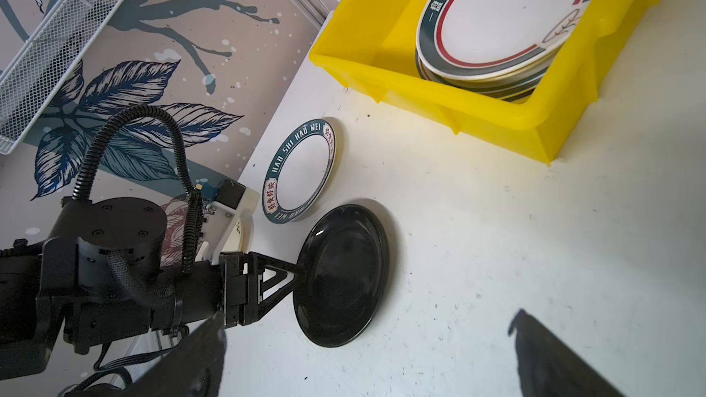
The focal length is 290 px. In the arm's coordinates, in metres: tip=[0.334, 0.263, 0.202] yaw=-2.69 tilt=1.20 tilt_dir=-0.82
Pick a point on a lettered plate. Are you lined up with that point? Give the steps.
Lettered plate: pixel (299, 171)
Where the gripper would land if lowered straight down: (522, 361)
Offset right in the picture ≈ -0.278 m
Offset up in the picture ≈ 0.272 m
Picture right, in the arm's axes = (cos(yaw), sin(yaw)) = (cos(-2.69), sin(-2.69)) = (-0.900, -0.436)
Picture up, in the arm's axes = (-sin(yaw), cos(yaw)) = (0.436, -0.900)
Move = offset right · picture right + offset up · picture up = -0.278 · (-0.900, -0.436) + 0.272 · (0.436, -0.900) = (0.369, -0.124) m
Target = tip + move = (0.334, 0.263) + (0.369, -0.124) = (0.703, 0.139) m
Distance to move = √(0.369² + (-0.124)²) = 0.389 m
Lined up (within 0.02 m)? 0.389 ≥ 0.02, so no
